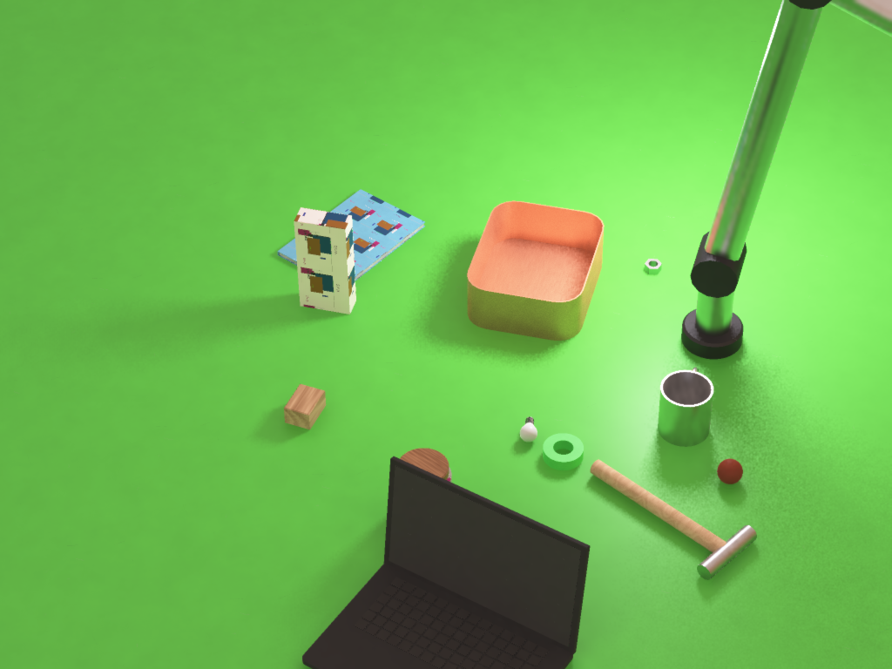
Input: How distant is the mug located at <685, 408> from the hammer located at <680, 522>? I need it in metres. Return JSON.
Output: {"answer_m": 0.19}
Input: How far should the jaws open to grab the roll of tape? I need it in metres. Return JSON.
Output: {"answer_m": 0.06}
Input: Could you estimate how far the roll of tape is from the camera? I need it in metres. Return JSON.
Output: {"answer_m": 3.44}
